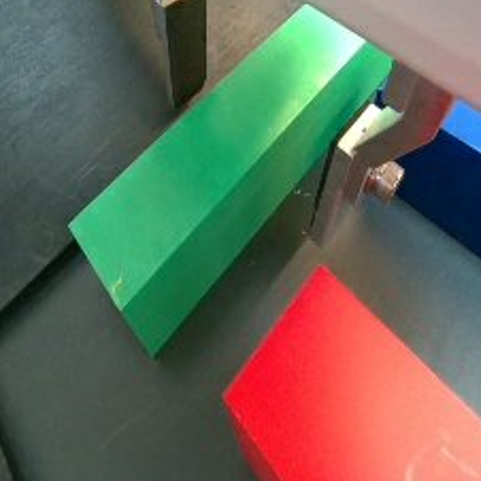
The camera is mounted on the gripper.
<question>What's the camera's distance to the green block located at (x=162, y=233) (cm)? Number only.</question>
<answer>11.8</answer>
